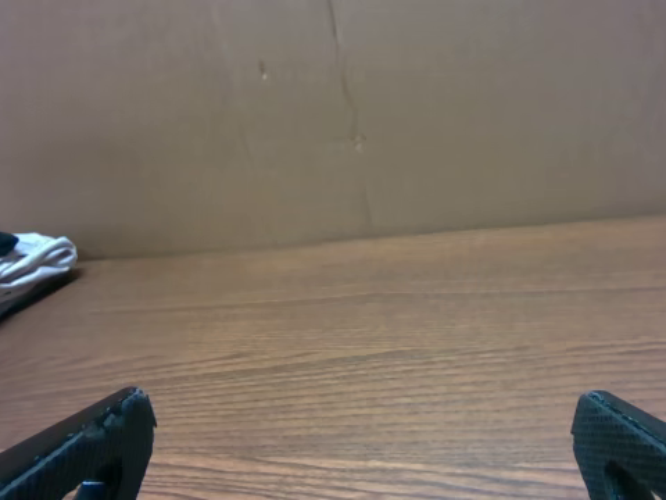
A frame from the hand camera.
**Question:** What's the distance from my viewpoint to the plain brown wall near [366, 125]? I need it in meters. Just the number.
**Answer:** 0.58

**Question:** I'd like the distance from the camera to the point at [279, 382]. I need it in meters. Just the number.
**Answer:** 0.40

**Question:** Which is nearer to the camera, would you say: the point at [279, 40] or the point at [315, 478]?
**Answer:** point at [315, 478]

